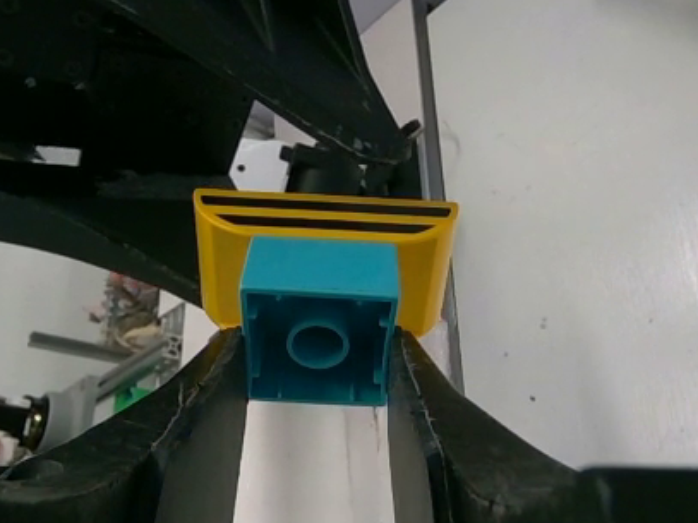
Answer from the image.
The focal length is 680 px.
From the lens, the yellow striped brick @ x=426, y=276 is about 15.6 centimeters away.
Of the point at x=263, y=427 and the point at x=323, y=347, the more remote from the camera is the point at x=263, y=427.
The camera depth at the point at x=254, y=43 is 15.0 centimeters.
The straight-line distance between the teal brick @ x=318, y=321 and the yellow striped brick @ x=426, y=276 is 3.3 centimeters.
The vector from the point at x=395, y=357 to the point at x=153, y=504 has a length of 5.9 centimeters.
The point at x=153, y=504 has a depth from the camera of 7.3 centimeters.
Relative to the camera, the teal brick @ x=318, y=321 sits at a depth of 13.5 centimeters.
Measured from the camera, the point at x=50, y=374 is 212.5 centimeters away.
